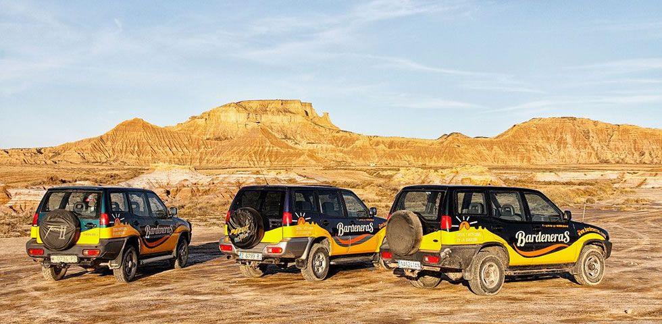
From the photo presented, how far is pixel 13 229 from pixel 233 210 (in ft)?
54.6

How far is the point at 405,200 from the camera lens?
482 inches

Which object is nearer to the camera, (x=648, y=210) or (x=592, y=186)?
(x=648, y=210)

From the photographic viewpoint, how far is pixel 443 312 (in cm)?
995

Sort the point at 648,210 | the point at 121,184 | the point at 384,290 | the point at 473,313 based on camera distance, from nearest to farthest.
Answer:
the point at 473,313, the point at 384,290, the point at 648,210, the point at 121,184

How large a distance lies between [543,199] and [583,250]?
1569 millimetres

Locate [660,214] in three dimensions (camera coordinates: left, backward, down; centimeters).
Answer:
(-1753, -3550, 282)

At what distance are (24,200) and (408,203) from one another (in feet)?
89.9

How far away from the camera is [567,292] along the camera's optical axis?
11.8 meters

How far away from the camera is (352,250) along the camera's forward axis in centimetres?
1403

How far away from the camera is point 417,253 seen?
1109cm

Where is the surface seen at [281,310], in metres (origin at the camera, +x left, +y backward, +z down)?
(0.76, -10.26, 2.28)

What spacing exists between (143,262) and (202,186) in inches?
1452

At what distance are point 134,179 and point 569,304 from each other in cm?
5014

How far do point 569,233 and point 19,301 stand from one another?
9.86 m

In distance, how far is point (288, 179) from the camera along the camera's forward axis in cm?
7400

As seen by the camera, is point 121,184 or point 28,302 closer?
point 28,302

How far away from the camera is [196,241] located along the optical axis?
73.9 feet

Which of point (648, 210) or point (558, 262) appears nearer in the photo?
point (558, 262)

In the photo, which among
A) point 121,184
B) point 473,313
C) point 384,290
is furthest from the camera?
point 121,184

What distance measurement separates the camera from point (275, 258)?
41.6 feet

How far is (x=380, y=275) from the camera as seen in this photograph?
14.1 meters

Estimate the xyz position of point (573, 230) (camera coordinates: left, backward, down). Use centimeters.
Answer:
(-456, -1254, 129)
